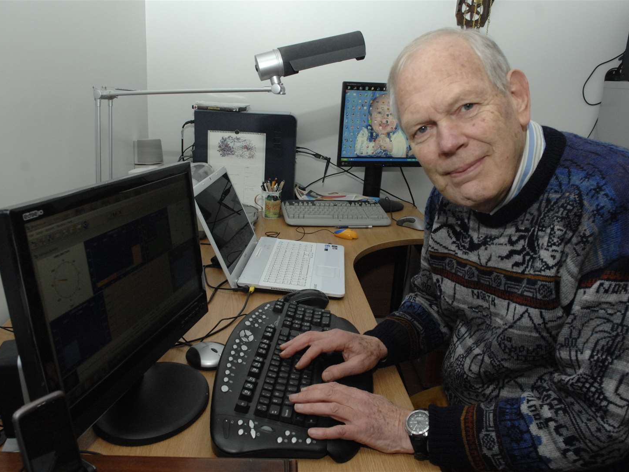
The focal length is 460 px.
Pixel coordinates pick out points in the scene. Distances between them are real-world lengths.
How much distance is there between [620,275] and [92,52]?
59.1 inches

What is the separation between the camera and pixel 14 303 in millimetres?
490

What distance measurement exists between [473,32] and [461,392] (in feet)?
2.49

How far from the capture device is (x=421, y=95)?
0.84 m

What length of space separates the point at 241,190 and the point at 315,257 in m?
0.64

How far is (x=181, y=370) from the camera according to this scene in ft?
2.75

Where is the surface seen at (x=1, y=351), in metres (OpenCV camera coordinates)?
(-0.41, 0.15, 0.59)

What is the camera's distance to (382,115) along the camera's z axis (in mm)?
1935

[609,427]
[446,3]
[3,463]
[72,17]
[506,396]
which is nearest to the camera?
[3,463]

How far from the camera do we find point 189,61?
1.99 metres

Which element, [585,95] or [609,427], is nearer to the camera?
[609,427]

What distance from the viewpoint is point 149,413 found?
2.38ft

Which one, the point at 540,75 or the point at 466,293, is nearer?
the point at 466,293

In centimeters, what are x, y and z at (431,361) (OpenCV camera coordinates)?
(44, 48, 175)

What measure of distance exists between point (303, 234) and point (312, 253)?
25 centimetres

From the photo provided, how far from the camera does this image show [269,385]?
0.76 m

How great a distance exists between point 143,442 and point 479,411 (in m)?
0.53

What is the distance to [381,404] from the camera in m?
0.76

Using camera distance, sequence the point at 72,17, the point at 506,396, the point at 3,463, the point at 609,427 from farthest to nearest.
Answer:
the point at 72,17
the point at 506,396
the point at 609,427
the point at 3,463

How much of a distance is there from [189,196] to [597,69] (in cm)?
212

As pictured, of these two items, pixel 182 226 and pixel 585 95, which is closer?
pixel 182 226

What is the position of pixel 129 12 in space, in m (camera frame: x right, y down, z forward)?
(-0.71, -0.85, 1.73)

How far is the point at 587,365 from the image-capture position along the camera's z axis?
713 millimetres
